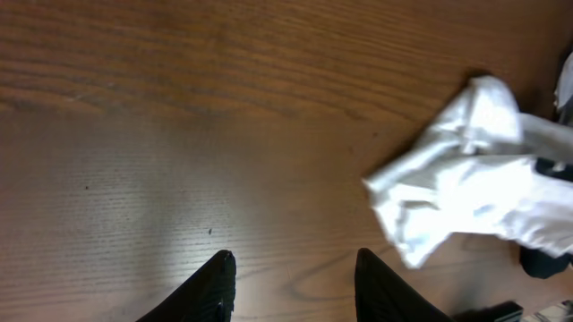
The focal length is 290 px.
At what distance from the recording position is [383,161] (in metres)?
0.379

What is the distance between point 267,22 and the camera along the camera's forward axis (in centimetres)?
27.8

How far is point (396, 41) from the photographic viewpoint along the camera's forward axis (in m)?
0.341

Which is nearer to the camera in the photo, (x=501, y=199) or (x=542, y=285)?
(x=501, y=199)

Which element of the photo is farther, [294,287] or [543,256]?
[543,256]

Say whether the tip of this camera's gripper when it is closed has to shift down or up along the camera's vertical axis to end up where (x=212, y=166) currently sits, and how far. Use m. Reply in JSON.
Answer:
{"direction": "up", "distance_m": 0.028}

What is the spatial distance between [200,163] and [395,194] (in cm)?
25.6

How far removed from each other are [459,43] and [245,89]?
297 millimetres

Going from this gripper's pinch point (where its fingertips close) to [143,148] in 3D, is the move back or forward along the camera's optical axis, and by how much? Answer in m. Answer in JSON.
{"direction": "forward", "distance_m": 0.168}

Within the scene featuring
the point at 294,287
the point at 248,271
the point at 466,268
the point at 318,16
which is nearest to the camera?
the point at 318,16

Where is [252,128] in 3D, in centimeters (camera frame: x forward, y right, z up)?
(29.9, -3.7, 3.4)

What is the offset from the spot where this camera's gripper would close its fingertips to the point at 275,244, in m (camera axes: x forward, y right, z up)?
(0.251, -0.016, -0.065)

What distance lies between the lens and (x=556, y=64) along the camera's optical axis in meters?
0.474

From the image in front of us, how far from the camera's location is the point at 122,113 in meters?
0.249

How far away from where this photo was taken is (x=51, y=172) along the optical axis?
0.788 ft

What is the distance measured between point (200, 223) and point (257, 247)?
0.074 m

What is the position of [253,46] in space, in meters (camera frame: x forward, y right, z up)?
(0.279, -0.034, 0.111)

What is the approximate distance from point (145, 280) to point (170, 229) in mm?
60

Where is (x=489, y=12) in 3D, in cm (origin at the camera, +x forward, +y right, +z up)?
(38.8, 27.0, 20.0)

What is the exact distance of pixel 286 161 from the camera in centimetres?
32.4

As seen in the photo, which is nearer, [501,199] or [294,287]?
[294,287]

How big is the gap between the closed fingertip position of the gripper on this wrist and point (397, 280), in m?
0.036

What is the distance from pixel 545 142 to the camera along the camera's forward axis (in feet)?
1.404

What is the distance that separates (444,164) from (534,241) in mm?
193

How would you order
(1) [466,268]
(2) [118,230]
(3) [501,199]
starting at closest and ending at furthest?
1. (2) [118,230]
2. (3) [501,199]
3. (1) [466,268]

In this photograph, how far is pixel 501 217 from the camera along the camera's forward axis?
16.57 inches

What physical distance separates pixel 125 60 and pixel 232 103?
0.096m
